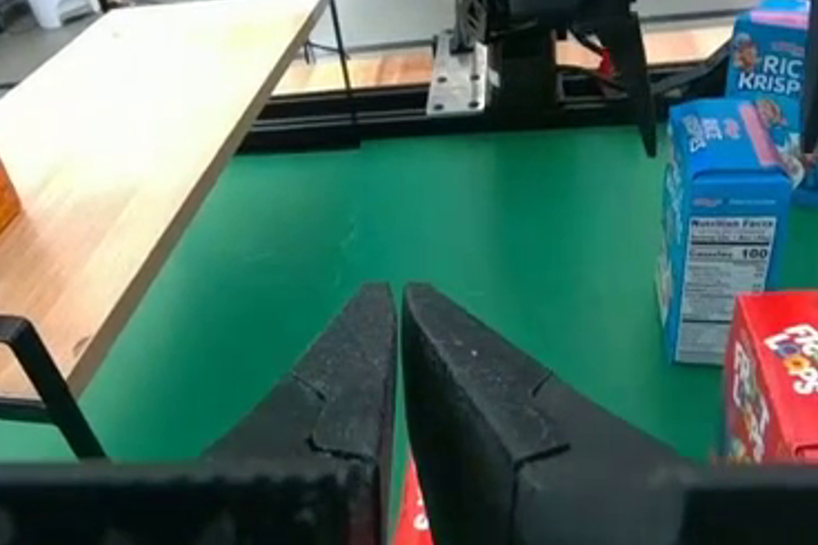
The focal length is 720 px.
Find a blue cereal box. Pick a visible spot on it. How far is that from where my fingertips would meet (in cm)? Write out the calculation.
Where the fingertips would meet: at (397, 313), depth ≈ 11.0 cm
Blue cereal box: at (727, 181), depth ≈ 31.9 cm
Ahead = object depth − fingertip depth = 31.9 − 11.0 = 20.9 cm
Right of the fingertips ≈ 16.7 cm
Down from the fingertips ≈ -2.2 cm
Total distance = √(ahead² + right² + down²) = √(20.9² + 16.7² + (-2.2)²) = 26.8 cm
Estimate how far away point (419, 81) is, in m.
0.709
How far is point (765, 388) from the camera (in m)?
0.231
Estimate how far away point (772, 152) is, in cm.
32.3
